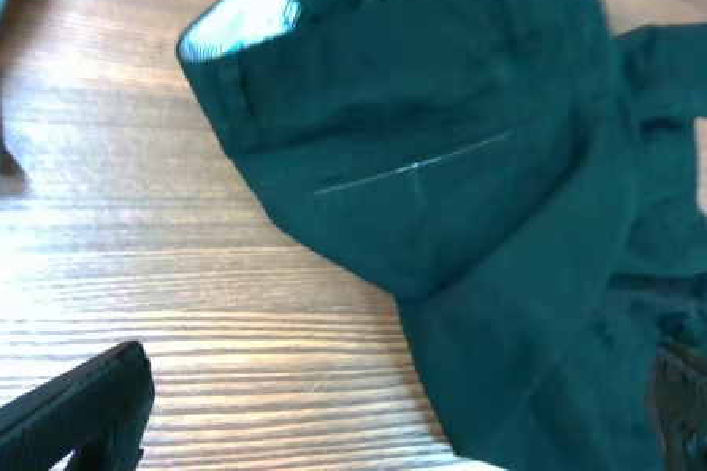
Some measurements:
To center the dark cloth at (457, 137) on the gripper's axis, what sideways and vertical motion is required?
right by 3.3 centimeters, down by 3.9 centimeters

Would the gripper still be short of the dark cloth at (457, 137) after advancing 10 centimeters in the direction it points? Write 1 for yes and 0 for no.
1

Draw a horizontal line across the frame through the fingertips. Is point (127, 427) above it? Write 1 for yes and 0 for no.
0

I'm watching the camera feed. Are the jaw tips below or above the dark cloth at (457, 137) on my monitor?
below

